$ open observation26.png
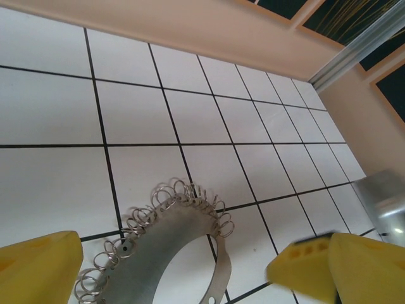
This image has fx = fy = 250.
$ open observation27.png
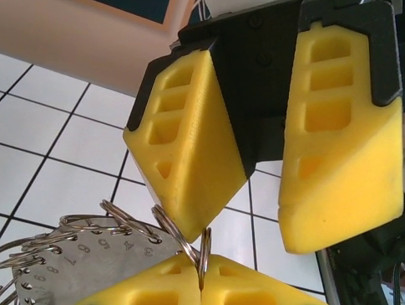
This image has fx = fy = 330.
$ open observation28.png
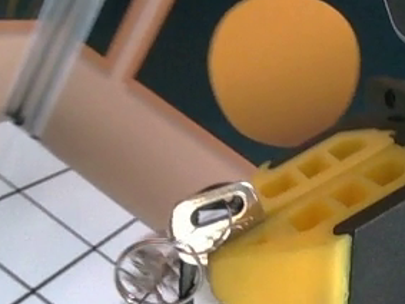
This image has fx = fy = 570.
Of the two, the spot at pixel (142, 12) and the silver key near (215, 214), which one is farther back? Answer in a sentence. Comparing the silver key near (215, 214) and the spot at pixel (142, 12), the more distant object is the spot at pixel (142, 12).
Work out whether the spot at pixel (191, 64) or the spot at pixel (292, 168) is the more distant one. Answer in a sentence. Between the spot at pixel (191, 64) and the spot at pixel (292, 168), the one lying at greater depth is the spot at pixel (191, 64).
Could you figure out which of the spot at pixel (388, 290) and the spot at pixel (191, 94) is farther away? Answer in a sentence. Of the spot at pixel (388, 290) and the spot at pixel (191, 94), the more distant from the viewpoint is the spot at pixel (191, 94).
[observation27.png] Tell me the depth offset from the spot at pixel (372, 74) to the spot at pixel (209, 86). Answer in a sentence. Along the optical axis, the spot at pixel (209, 86) is offset behind the spot at pixel (372, 74) by 1.1 in.
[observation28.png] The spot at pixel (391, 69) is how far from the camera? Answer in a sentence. The estimated depth of the spot at pixel (391, 69) from the camera is 24.5 in.
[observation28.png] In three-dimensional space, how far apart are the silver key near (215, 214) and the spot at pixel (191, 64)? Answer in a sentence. The estimated distance from the spot at pixel (191, 64) to the silver key near (215, 214) is 22.4 in.
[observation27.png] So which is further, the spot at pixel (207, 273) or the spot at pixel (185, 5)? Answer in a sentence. Between the spot at pixel (207, 273) and the spot at pixel (185, 5), the one lying at greater depth is the spot at pixel (185, 5).
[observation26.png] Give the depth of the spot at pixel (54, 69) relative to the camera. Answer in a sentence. Measured from the camera, the spot at pixel (54, 69) is 11.9 in away.
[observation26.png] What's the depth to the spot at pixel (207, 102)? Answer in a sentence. The image puts the spot at pixel (207, 102) at a depth of 16.7 in.
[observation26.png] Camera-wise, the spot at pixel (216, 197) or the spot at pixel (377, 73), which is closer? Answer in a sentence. Depth-wise, of the spot at pixel (216, 197) and the spot at pixel (377, 73), the nearer is the spot at pixel (216, 197).
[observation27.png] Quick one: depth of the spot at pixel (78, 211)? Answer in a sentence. Along the camera's viewing axis, the spot at pixel (78, 211) is 15.6 in out.
